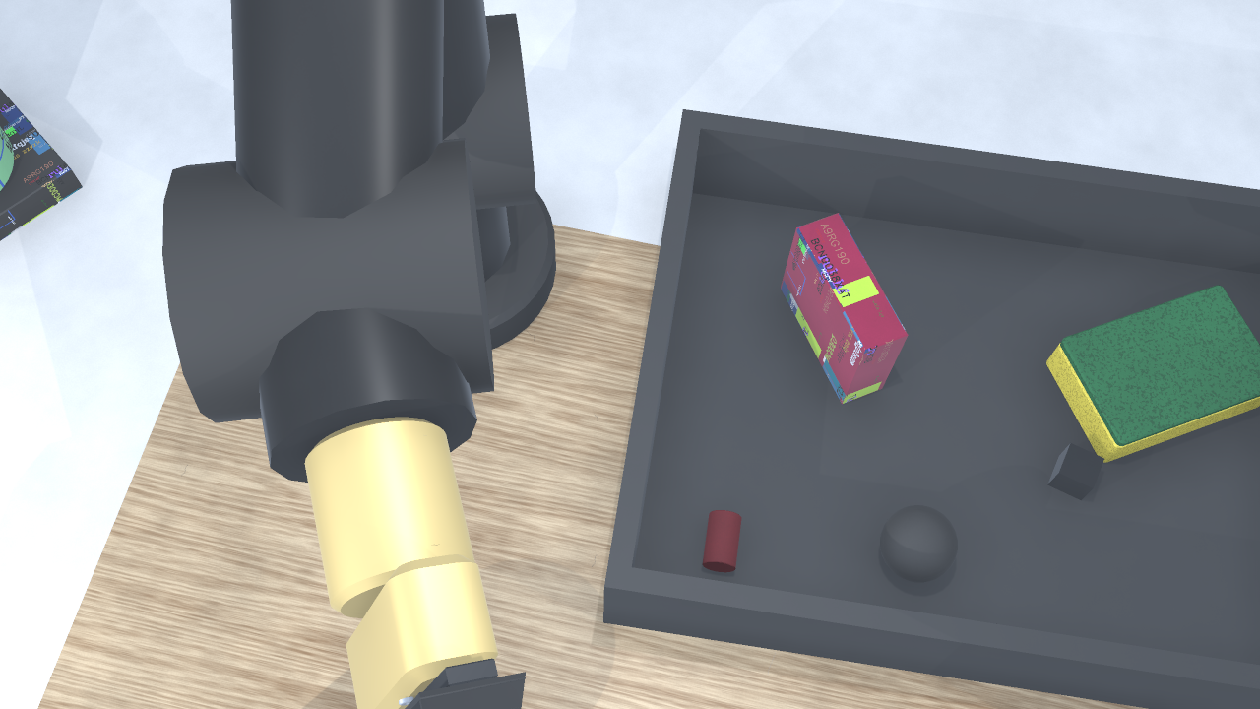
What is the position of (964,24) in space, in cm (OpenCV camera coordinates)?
(23.6, -23.3, 92.0)

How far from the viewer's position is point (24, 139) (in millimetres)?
834

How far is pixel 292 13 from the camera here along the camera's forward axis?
0.44 meters

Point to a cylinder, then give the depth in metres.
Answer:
(722, 541), 0.730 metres

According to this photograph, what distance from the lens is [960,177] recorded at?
0.79 meters

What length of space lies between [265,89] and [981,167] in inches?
18.43

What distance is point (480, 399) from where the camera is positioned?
78.7 centimetres

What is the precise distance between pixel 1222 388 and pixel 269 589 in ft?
1.84

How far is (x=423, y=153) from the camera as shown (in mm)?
476

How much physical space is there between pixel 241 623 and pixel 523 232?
0.28 m

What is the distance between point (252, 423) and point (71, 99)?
0.28 meters

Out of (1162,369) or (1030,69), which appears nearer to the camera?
(1162,369)

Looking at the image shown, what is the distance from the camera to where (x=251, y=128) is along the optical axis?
46.2cm

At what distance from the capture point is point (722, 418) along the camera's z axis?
782 millimetres

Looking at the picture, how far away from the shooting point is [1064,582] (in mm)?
744

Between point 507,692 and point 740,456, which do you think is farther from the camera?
point 740,456

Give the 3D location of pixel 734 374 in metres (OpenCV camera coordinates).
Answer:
(0.064, 0.012, 0.795)

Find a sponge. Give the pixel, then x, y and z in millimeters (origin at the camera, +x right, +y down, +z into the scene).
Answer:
(1160, 372), at (312, 11, 765)

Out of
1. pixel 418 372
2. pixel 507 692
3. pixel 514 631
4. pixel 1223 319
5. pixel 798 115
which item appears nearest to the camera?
pixel 507 692
